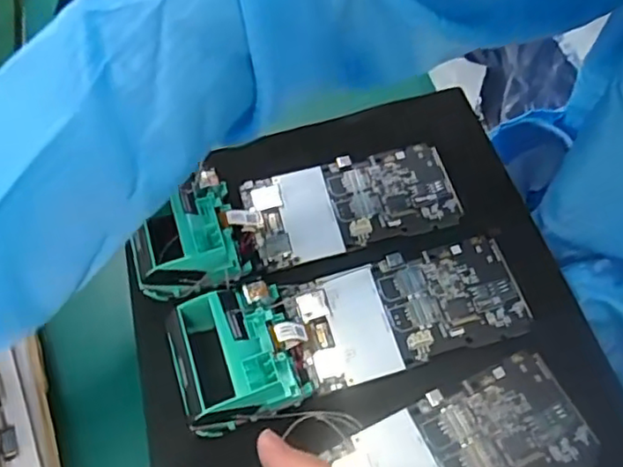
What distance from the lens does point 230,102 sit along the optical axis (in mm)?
277

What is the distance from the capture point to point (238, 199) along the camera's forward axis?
410mm

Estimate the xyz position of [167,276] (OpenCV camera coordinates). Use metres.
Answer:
(-0.080, 0.024, 0.357)

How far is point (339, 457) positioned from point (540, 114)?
27.5 cm

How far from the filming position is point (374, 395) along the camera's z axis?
0.335 meters

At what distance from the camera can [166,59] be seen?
0.247 m

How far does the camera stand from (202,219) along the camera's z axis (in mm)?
373

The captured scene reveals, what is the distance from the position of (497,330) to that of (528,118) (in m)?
0.176

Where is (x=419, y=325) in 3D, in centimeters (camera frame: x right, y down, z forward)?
(6.1, 5.2, 35.1)

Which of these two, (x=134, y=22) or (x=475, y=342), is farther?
(x=475, y=342)

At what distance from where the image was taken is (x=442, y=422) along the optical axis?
12.67 inches

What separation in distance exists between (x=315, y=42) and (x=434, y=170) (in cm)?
15.9

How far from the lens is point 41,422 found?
0.328 meters

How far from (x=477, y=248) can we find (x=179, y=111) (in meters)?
0.200

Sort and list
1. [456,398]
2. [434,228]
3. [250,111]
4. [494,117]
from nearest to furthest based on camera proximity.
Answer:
[250,111] → [456,398] → [434,228] → [494,117]

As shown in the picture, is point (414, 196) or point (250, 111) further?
point (414, 196)

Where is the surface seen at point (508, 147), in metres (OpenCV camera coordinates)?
(0.149, -0.065, 0.466)

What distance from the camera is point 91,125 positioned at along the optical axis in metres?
0.239

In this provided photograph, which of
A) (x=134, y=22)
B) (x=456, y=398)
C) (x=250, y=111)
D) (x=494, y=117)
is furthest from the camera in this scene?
(x=494, y=117)

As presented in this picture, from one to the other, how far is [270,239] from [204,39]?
0.161 meters

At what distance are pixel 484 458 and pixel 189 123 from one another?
215mm

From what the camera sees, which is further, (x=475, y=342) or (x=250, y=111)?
(x=475, y=342)

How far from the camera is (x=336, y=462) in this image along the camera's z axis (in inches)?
12.40
